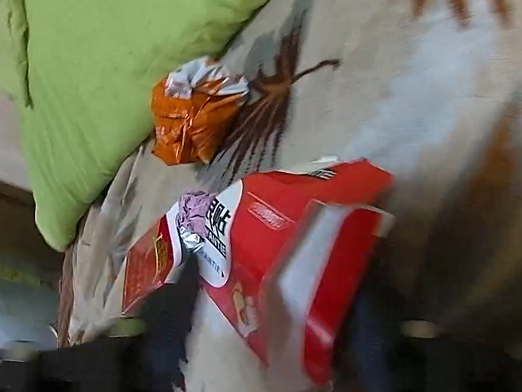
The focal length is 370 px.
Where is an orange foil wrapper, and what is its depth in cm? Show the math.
Position in the image: (194, 105)
Endpoints: (162, 160), (217, 62)
Span in the image = √((217 - 162)² + (160 - 62)²) = 112 px
Physical span ≈ 7.6 cm
Distance from the camera = focal length · physical span / span in the image = 370 · 7.6 / 112 = 25.1 cm
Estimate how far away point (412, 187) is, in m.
0.116
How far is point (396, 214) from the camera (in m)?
0.118
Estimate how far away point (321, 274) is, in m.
0.084
